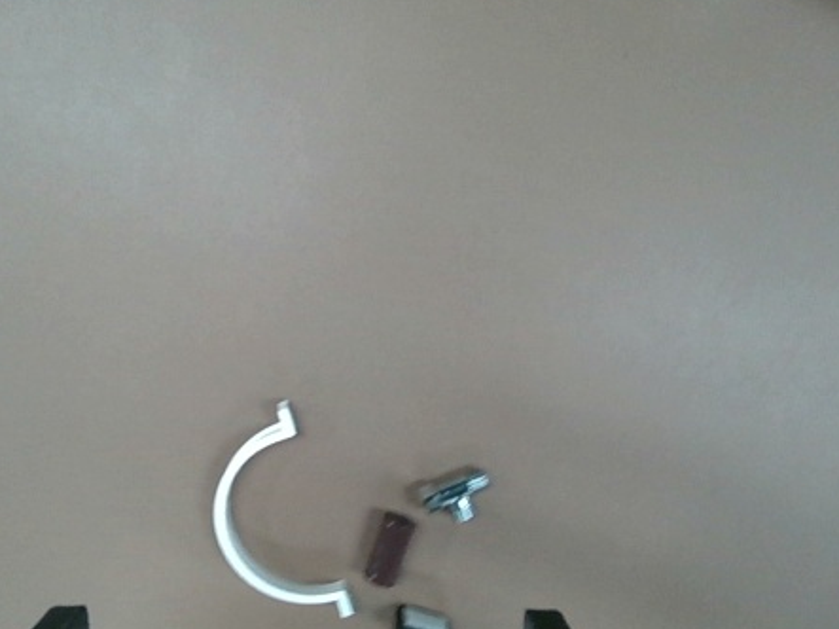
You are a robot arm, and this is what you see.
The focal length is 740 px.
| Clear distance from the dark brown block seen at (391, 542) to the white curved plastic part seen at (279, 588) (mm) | 20 |
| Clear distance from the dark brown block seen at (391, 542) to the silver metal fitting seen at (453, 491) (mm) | 18 |
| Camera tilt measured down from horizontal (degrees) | 82 |
